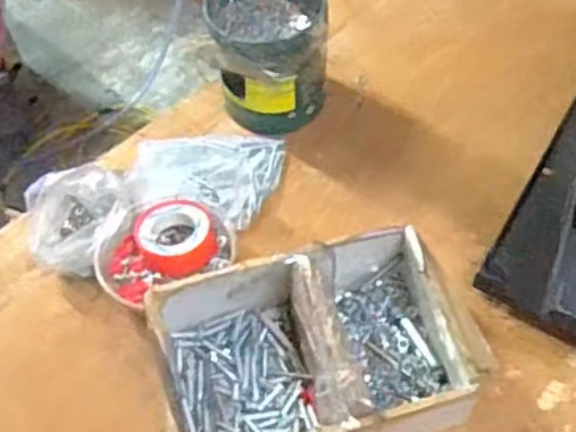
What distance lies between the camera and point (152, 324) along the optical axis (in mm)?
564

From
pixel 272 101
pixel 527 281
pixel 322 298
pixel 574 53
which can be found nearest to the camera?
pixel 322 298

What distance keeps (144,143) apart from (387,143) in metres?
0.238

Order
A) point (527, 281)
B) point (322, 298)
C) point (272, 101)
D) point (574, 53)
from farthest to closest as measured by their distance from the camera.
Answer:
point (574, 53) → point (272, 101) → point (527, 281) → point (322, 298)

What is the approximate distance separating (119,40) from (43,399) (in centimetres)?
155.1

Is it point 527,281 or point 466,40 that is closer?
point 527,281

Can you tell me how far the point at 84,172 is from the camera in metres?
0.691

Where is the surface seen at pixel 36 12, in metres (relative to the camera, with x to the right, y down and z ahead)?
(-0.662, -0.541, 2.039)

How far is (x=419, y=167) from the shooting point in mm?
734

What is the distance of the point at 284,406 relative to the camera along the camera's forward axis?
588 millimetres

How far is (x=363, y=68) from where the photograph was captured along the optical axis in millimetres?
809

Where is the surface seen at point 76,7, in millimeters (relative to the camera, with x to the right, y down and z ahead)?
(-559, -557, 2038)

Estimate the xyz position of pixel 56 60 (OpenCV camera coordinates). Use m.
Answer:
(-0.575, -0.391, 1.925)

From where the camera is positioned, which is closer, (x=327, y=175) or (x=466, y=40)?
(x=327, y=175)

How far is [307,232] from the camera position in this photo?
710mm

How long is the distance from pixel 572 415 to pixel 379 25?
18.46 inches

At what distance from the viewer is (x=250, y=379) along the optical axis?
1.976 ft

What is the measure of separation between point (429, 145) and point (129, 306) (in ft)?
1.072

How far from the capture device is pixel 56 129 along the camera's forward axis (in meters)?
1.847

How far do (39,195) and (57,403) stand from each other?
7.10 inches

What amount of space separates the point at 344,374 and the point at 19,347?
0.296 metres

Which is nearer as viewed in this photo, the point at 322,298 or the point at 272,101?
the point at 322,298

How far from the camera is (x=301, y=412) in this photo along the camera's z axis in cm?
58.2
